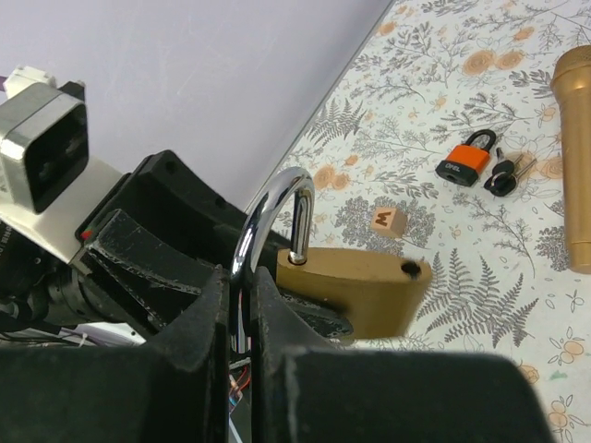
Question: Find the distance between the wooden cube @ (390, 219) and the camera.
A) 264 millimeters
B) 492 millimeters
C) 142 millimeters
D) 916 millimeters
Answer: B

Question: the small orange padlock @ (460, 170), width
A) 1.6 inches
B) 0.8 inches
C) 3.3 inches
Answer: A

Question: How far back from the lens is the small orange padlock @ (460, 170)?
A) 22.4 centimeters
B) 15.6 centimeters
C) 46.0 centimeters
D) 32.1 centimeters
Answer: C

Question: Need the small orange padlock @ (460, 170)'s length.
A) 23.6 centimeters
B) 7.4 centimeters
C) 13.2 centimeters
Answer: B

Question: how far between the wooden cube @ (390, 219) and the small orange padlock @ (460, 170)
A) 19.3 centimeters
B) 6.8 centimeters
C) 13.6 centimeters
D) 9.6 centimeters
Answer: D

